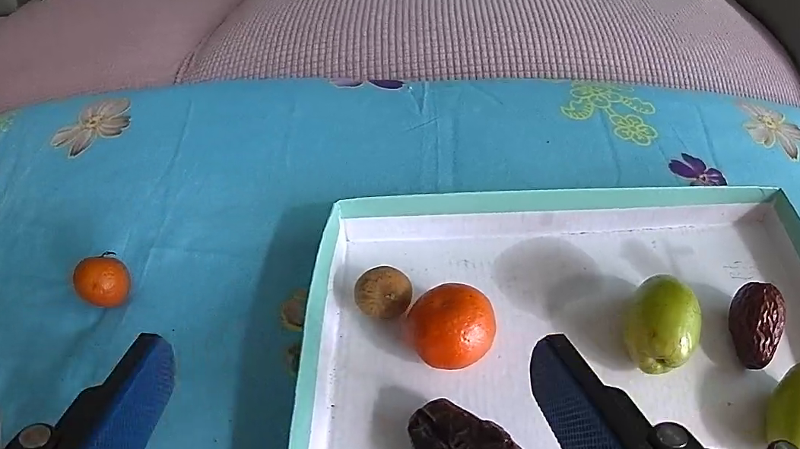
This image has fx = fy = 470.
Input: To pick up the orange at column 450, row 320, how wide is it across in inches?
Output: Around 1.4 in.
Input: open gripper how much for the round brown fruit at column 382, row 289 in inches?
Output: Around 1.0 in.
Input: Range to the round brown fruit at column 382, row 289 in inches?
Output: Around 8.2 in.
